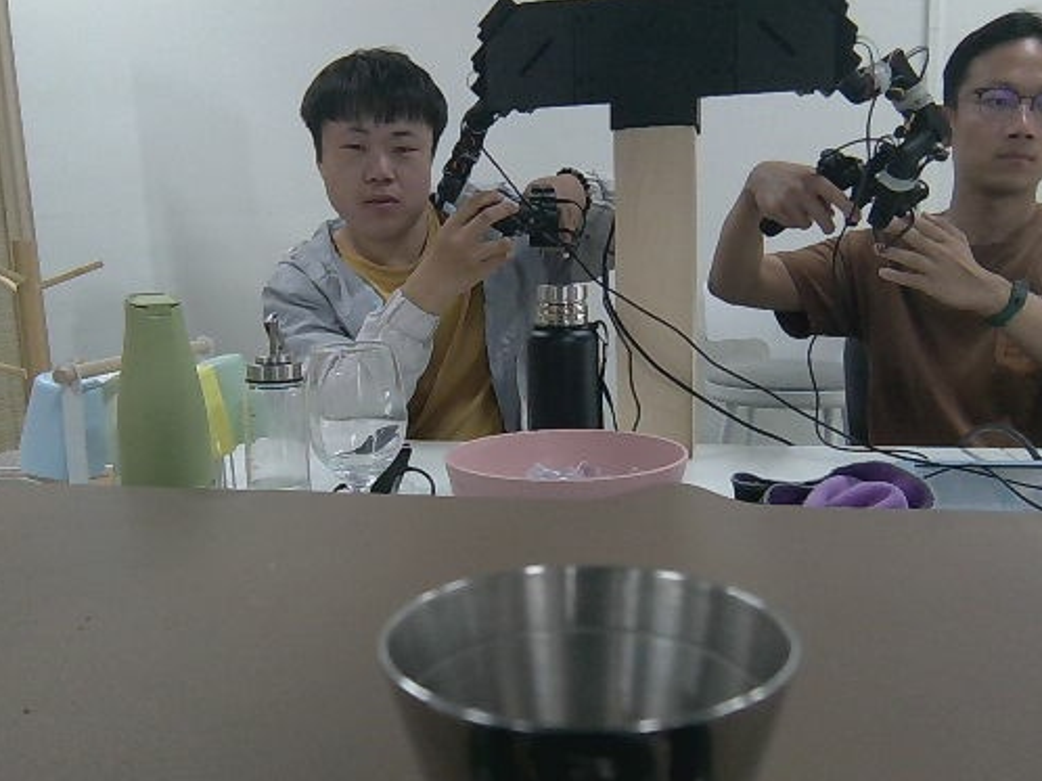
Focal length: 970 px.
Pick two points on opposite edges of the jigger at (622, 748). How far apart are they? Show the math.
Physical size ≈ 3.6 cm
Endpoints: (415, 748), (762, 748)
Size in pixels = 762 - 415 = 347 px
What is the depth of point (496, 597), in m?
0.13
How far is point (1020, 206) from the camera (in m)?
1.43
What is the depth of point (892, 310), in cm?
149.7
